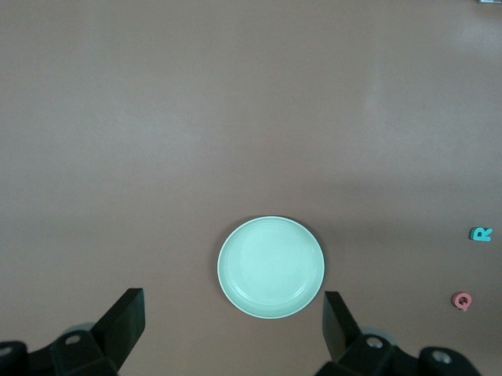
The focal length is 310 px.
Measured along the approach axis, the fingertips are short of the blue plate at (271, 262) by 16.4 inches.
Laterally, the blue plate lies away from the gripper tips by 1.7 inches right.
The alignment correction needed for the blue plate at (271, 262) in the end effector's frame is 1.7 inches right and 4.4 inches down.
